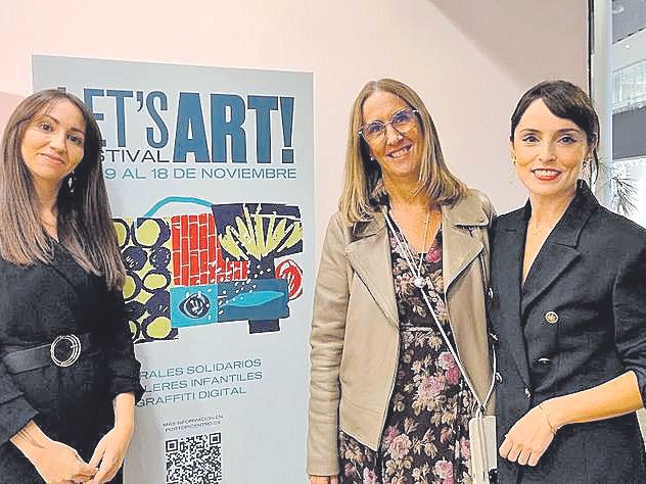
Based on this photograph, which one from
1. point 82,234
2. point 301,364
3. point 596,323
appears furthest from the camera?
point 301,364

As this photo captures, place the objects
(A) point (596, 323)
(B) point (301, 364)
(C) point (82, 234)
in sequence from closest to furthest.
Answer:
(A) point (596, 323) → (C) point (82, 234) → (B) point (301, 364)

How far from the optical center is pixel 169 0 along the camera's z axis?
8.20ft

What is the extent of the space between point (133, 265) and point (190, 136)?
47cm

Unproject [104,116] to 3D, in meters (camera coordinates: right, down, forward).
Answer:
(-0.70, -0.40, 2.35)

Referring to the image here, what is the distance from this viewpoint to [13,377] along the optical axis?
1.87m

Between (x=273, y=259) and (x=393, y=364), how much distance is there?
2.68ft

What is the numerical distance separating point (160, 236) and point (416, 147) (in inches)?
36.4

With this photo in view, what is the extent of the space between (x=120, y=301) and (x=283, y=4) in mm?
1259

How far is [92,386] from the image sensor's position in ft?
6.55

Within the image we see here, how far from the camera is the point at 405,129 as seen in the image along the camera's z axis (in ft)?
6.61

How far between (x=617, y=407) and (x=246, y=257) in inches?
52.6

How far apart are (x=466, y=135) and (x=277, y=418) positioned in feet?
4.47

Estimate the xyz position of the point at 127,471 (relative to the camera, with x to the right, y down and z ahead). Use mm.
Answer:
(-653, 765, 2458)

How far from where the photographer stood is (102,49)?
240 cm

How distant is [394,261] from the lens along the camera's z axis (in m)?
2.01

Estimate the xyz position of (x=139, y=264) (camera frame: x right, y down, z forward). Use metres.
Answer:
(-0.60, 0.08, 2.41)

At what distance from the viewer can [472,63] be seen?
3022 mm

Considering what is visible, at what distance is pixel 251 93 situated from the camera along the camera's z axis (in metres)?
2.57

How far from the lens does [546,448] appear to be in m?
1.74

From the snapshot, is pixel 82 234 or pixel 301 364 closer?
pixel 82 234

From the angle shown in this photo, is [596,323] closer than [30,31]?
Yes

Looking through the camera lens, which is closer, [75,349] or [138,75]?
[75,349]
